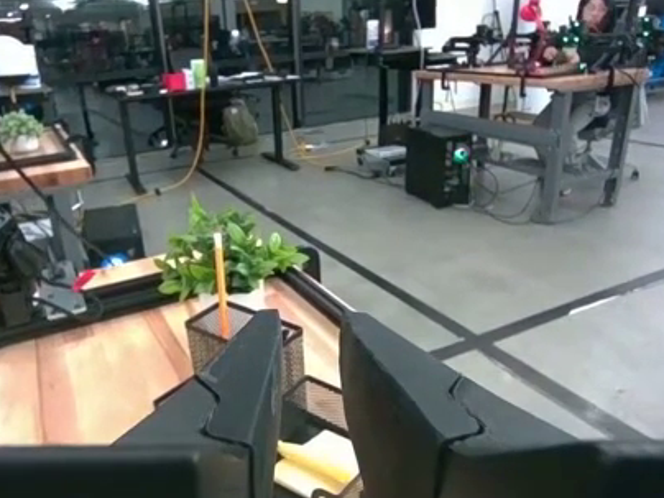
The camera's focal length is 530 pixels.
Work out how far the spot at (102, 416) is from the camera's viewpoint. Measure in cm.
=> 52.1 cm
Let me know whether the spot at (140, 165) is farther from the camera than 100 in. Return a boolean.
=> True
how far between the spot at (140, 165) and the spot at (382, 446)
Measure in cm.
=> 492.1 cm
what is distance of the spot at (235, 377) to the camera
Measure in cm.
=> 7.4 cm
